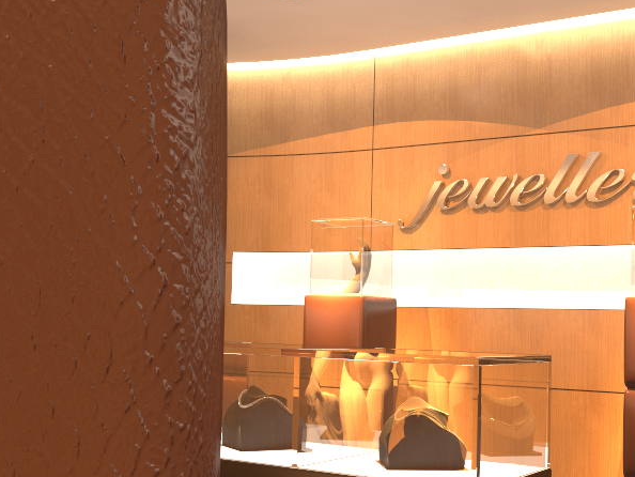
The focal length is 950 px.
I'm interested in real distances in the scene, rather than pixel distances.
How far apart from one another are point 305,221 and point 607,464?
9.15ft

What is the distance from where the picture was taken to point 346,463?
113 inches

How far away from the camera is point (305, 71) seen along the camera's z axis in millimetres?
7323

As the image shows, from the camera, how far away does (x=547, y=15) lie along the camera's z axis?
241 inches

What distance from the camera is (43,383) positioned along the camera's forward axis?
25cm

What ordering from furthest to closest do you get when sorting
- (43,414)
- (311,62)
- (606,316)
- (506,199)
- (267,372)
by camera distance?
(311,62), (506,199), (606,316), (267,372), (43,414)

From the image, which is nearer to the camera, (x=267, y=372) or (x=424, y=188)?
(x=267, y=372)

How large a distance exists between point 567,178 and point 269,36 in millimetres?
2269

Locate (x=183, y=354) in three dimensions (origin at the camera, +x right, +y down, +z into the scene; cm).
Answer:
(-4, 3, 28)

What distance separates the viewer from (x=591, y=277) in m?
6.02

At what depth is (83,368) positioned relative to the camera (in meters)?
0.26

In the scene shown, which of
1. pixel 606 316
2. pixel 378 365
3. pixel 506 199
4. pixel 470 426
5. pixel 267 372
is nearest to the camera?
pixel 470 426

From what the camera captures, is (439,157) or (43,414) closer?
(43,414)

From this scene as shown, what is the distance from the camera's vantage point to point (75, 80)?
26 cm

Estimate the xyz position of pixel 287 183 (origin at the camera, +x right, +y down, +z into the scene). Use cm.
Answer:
(-23, -42, 729)

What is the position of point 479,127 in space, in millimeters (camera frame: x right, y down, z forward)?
(1109, -755, 6536)

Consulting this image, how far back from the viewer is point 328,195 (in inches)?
281

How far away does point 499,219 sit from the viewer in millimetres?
6390

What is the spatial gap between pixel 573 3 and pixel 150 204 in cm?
602

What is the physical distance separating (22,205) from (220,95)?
85 millimetres

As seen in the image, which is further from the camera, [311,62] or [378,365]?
[311,62]

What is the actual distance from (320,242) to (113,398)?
5984 mm

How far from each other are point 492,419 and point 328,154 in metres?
4.61
